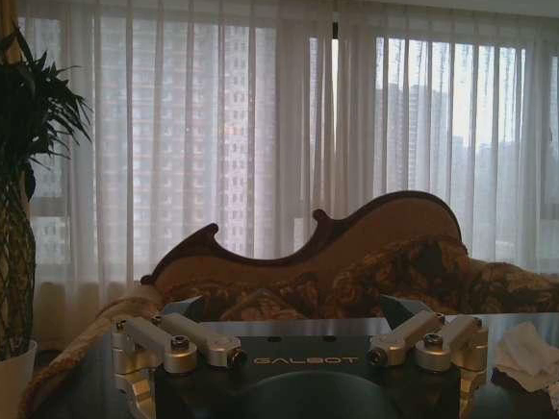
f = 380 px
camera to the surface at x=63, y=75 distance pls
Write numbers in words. Two hundred twenty-six centimetres
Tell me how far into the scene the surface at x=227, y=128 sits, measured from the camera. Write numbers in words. Two hundred forty-six centimetres
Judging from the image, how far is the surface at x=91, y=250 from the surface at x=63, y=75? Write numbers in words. One hundred eight centimetres
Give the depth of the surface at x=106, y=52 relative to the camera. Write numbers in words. Two hundred thirty-three centimetres
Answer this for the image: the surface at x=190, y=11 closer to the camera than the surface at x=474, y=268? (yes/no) No
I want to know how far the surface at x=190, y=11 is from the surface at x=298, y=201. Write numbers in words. One hundred forty centimetres
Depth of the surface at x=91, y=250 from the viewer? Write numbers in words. Two hundred thirty-five centimetres
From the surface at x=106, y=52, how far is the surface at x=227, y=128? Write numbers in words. Eighty-seven centimetres
